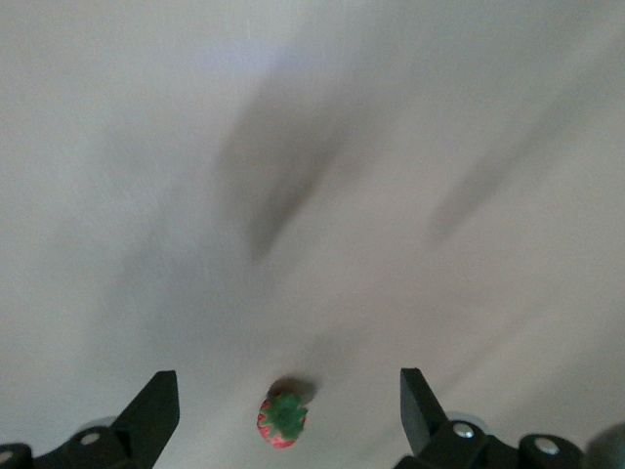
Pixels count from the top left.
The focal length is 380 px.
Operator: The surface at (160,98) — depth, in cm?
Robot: 16.6
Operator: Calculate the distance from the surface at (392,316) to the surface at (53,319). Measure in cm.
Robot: 19.8
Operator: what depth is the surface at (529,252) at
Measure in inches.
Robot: 8.7
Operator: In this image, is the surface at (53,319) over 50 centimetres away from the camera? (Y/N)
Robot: N
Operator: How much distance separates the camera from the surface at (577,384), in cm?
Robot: 28.0
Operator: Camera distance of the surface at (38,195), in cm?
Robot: 18.1
